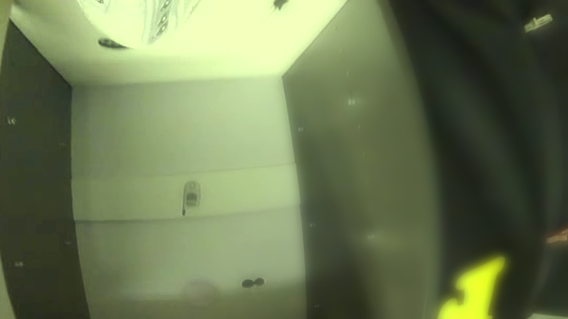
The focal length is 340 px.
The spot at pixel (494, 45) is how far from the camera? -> About 752 mm
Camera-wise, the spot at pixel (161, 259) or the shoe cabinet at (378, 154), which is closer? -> The shoe cabinet at (378, 154)
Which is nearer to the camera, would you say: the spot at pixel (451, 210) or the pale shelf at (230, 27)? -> The pale shelf at (230, 27)
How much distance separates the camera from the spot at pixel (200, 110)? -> About 528 mm
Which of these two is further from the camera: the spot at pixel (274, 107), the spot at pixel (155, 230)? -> The spot at pixel (274, 107)
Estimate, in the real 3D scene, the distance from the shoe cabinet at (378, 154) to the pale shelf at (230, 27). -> About 216 mm
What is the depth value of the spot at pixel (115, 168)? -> About 478 mm
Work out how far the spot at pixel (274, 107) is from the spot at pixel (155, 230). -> About 292 mm
